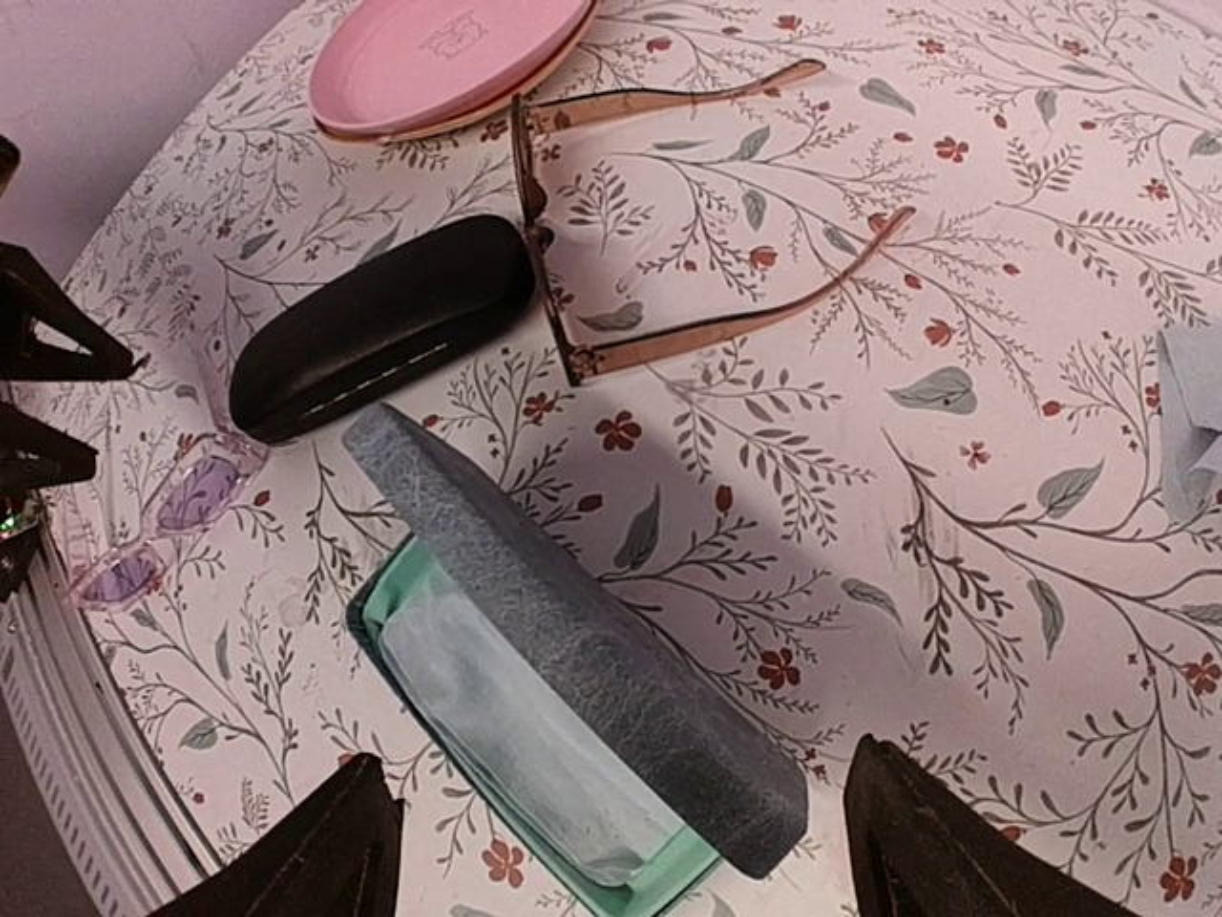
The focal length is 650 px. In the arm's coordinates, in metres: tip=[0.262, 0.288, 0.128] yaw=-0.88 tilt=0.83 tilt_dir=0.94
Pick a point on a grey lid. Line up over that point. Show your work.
Grey lid: pixel (728, 782)
Going straight down, the gripper lands at: (668, 761)
Gap right in the picture ≈ 0.013 m
Gap up in the picture ≈ -0.005 m
Picture right, in the arm's axes = (cos(yaw), sin(yaw)) = (cos(-0.88), sin(-0.88)) = (0.637, -0.771)
Picture up, in the arm's axes = (-sin(yaw), cos(yaw)) = (0.771, 0.637)
Move = gap right × picture right + gap up × picture up = 0.013 × (0.637, -0.771) + (-0.005) × (0.771, 0.637) = (0.004, -0.013) m
Goal = tip + move = (0.262, 0.288) + (0.004, -0.013) = (0.266, 0.275) m
Length of the move = √(0.004² + (-0.013)²) = 0.014 m
Lined up before the move (within 0.02 m)? 0.014 < 0.02, so yes
